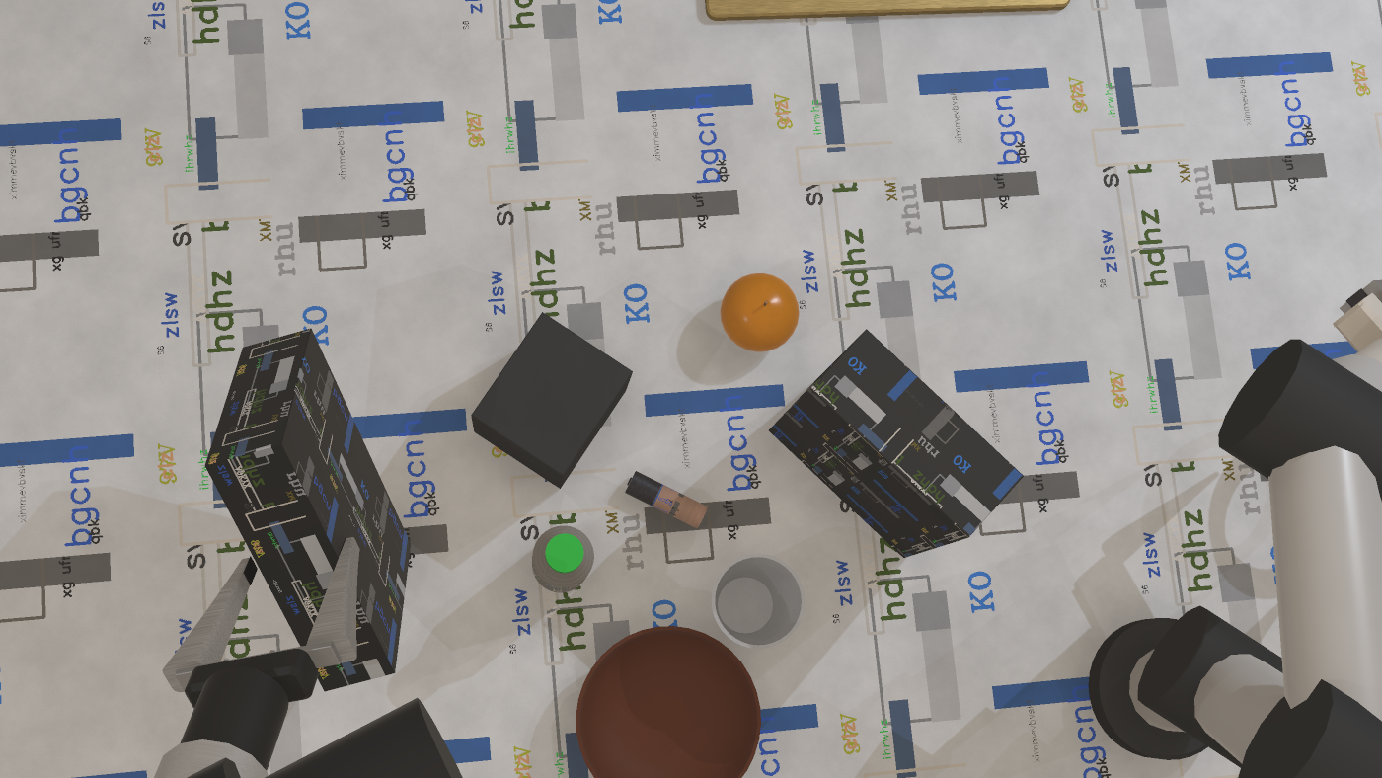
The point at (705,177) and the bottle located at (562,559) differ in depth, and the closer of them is the bottle located at (562,559).
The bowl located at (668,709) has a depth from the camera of 1.40 meters.
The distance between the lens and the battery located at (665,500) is 1.41 meters.
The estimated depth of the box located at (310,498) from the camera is 1.17 meters.
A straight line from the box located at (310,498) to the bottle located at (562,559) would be 0.22 meters long.
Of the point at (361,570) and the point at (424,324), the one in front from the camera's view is the point at (361,570).
